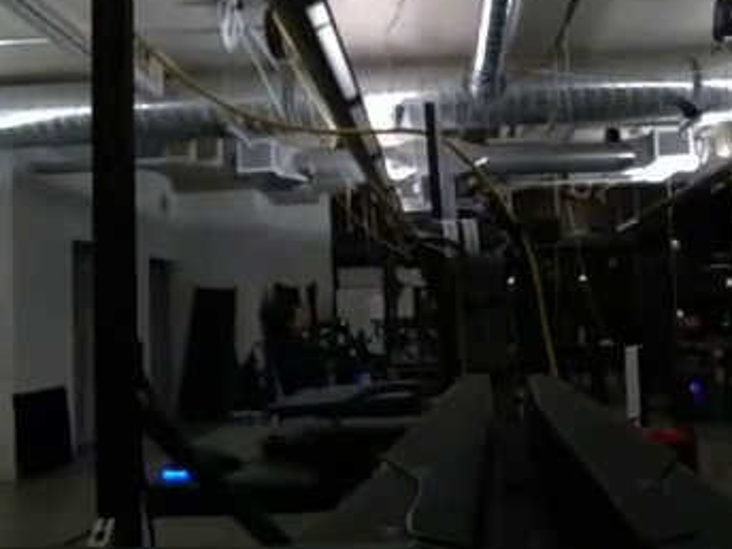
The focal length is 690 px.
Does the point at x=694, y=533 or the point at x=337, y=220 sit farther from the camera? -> the point at x=337, y=220
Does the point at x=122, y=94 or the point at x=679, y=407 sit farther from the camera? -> the point at x=679, y=407
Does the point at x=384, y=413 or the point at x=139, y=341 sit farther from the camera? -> the point at x=384, y=413
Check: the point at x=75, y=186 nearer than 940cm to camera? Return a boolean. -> true
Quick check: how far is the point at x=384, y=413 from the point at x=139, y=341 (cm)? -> 49cm
